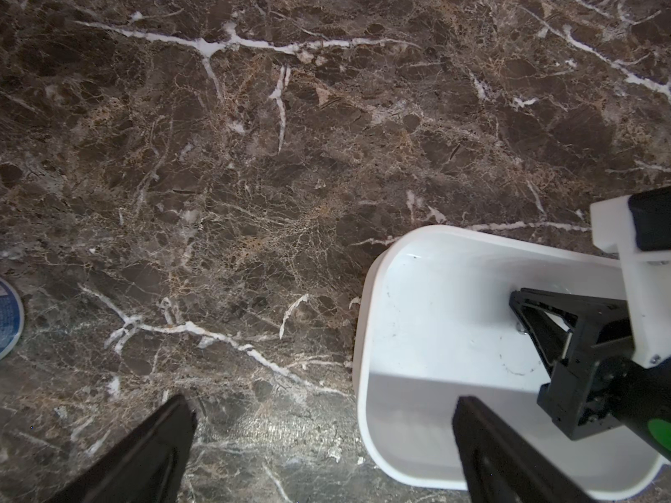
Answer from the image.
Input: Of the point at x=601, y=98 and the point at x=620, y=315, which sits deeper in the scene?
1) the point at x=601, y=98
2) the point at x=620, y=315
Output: 1)
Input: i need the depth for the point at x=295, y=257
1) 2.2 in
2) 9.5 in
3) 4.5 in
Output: 2)
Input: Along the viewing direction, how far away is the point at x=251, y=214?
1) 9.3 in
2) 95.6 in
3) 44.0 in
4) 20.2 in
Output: 1)
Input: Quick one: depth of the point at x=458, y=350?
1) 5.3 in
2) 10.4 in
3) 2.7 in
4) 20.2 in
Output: 2)
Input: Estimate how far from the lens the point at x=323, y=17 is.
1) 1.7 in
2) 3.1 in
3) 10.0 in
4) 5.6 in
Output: 3)
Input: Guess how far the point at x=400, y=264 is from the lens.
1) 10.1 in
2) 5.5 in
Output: 1)
